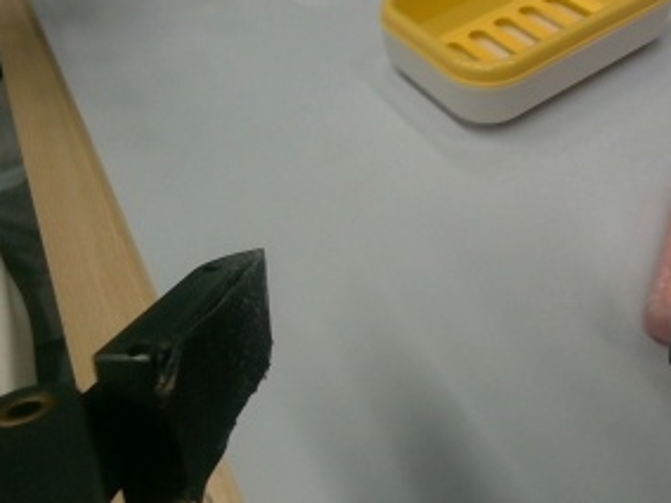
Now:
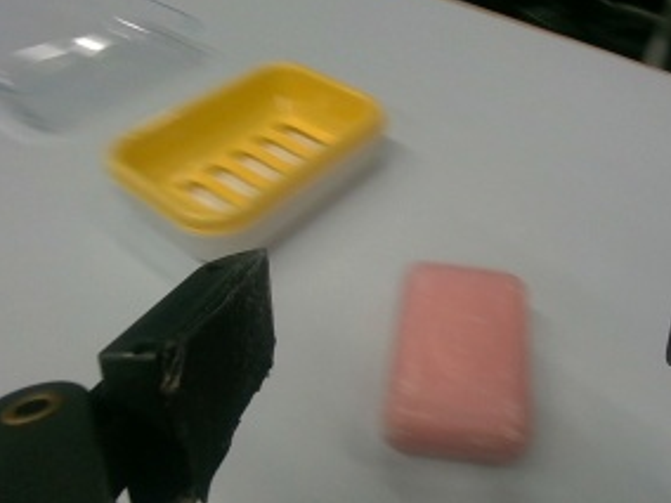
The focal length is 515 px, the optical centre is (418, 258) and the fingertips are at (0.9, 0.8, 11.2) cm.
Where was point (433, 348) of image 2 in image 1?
out of view
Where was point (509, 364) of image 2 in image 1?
out of view
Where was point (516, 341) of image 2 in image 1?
out of view
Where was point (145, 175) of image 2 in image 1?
[417, 23]
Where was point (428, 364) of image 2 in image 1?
out of view
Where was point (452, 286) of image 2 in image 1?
out of view
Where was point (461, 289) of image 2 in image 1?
out of view
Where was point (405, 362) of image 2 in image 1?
out of view
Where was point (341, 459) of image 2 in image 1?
[591, 337]
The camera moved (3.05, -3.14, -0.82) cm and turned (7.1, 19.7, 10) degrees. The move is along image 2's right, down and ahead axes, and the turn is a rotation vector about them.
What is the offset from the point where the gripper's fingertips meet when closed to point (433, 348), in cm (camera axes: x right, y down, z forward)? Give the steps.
Same point in image 1: out of view, so can't triangulate
Estimated depth ≈ 19.0 cm
Right of the camera = (x - centre x) * depth / focal length = (433 - 418) * 19.0 / 515 = 0.6 cm
Down from the camera = (y - centre y) * depth / focal length = (348 - 258) * 19.0 / 515 = 3.3 cm
Offset = (right, down, depth) - fingertips = (0.6, 3.3, 19.0) - (0.9, 0.8, 11.2) = (-0.3, 2.5, 7.8) cm
Would the fingertips close on that exact spot? no
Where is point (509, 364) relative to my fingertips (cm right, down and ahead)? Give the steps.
Same point in image 1: out of view, so can't triangulate
Estimated depth ≈ 18.6 cm
Right of the camera = (x - centre x) * depth / focal length = (509 - 418) * 18.6 / 515 = 3.3 cm
Down from the camera = (y - centre y) * depth / focal length = (364 - 258) * 18.6 / 515 = 3.8 cm
Offset = (right, down, depth) - fingertips = (3.3, 3.8, 18.6) - (0.9, 0.8, 11.2) = (2.4, 3.0, 7.4) cm
Would the fingertips close on that exact spot? no
